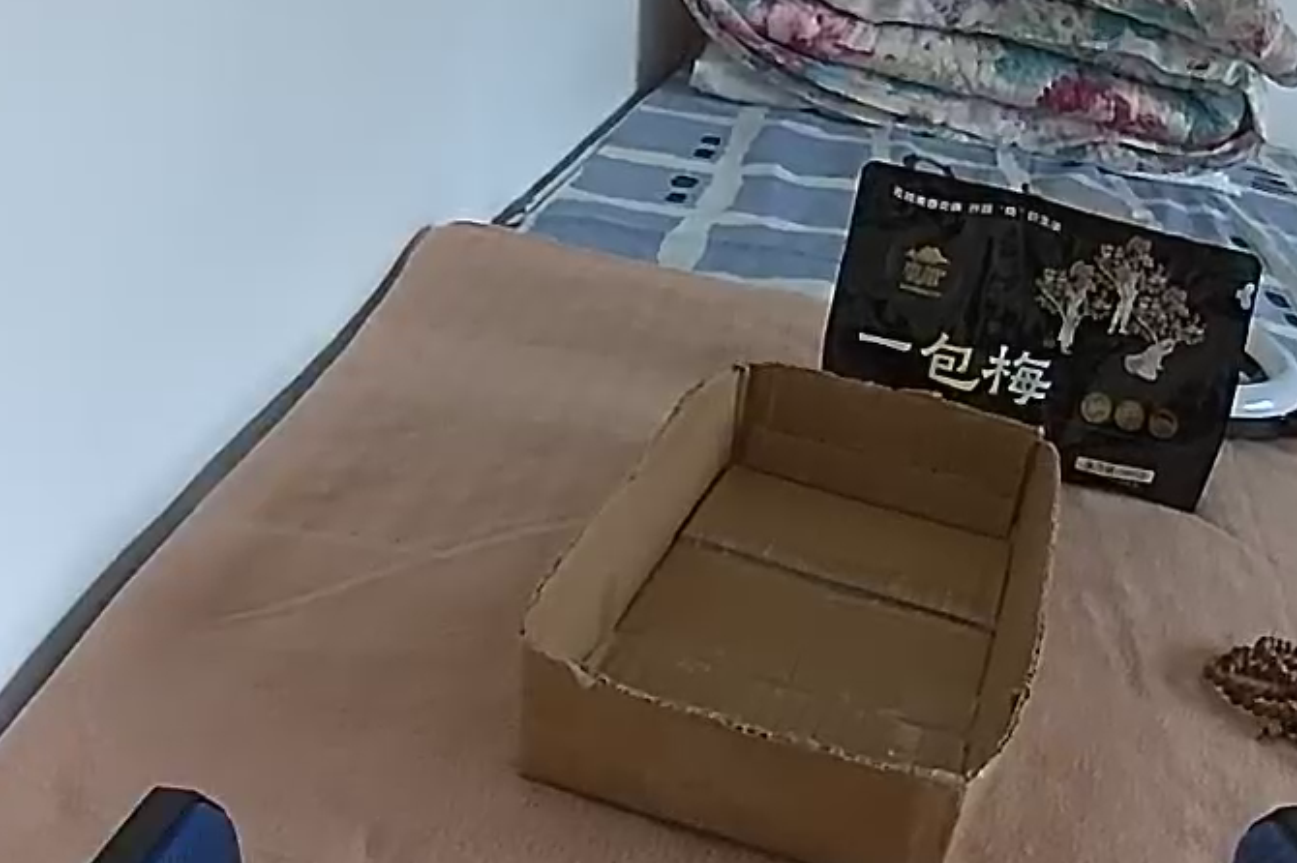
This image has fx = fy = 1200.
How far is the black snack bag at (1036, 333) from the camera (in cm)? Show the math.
True size: about 23.5 cm
Edge pixels: (837, 282), (1237, 385)
Size in the image = sqrt((1237 - 837)^2 + (385 - 282)^2) = 413 px
Depth = focal length * true size / size in the image = 1200 * 23.5 / 413 = 68.3 cm
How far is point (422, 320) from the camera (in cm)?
72.4
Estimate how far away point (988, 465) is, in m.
0.585
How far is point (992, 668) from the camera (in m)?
0.489
